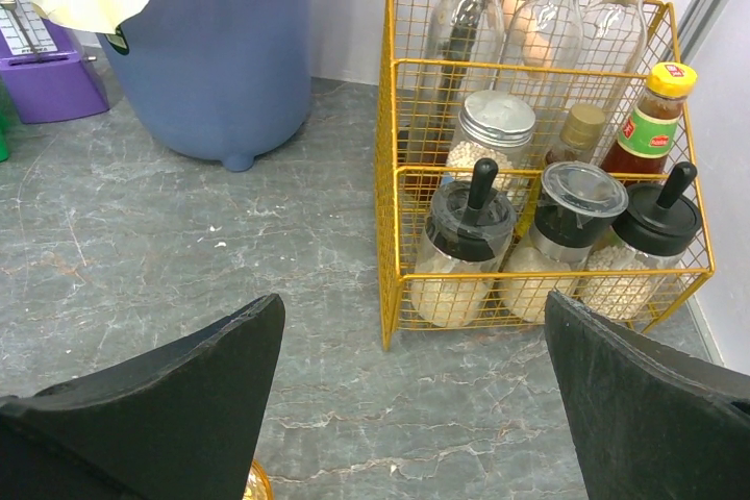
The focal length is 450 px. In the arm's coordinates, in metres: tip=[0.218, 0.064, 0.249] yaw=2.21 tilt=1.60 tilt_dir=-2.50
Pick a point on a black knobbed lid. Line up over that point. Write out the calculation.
Black knobbed lid: pixel (469, 226)
Spot straight below the gripper: (379, 488)
Offset right in the image ≈ 0.049 m
Offset up in the image ≈ 0.131 m
Image right, in the arm's axes = (cos(yaw), sin(yaw)) = (cos(2.21), sin(2.21)) = (-0.597, 0.803)
Image up, in the arm's axes = (-sin(yaw), cos(yaw)) = (-0.803, -0.597)
Move = offset right × image right + offset up × image up = 0.049 × (-0.597, 0.803) + 0.131 × (-0.803, -0.597) = (-0.134, -0.039) m
Goal = tip + move = (0.218, 0.064) + (-0.134, -0.039) = (0.084, 0.025) m
Distance to move = √((-0.134)² + (-0.039)²) = 0.140 m
Lined up before the move (within 0.02 m)? 0.140 ≥ 0.02, so no
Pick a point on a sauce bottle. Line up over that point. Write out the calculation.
Sauce bottle: pixel (638, 153)
Spot straight below the gripper: (379, 488)
Offset right in the image ≈ 0.193 m
Offset up in the image ≈ 0.215 m
Image right, in the arm's axes = (cos(yaw), sin(yaw)) = (cos(2.21), sin(2.21)) = (-0.597, 0.803)
Image up, in the arm's axes = (-sin(yaw), cos(yaw)) = (-0.803, -0.597)
Move = offset right × image right + offset up × image up = 0.193 × (-0.597, 0.803) + 0.215 × (-0.803, -0.597) = (-0.288, 0.027) m
Goal = tip + move = (0.218, 0.064) + (-0.288, 0.027) = (-0.070, 0.091) m
Distance to move = √((-0.288)² + 0.027²) = 0.289 m
Lined up before the move (within 0.02 m)? 0.289 ≥ 0.02, so no
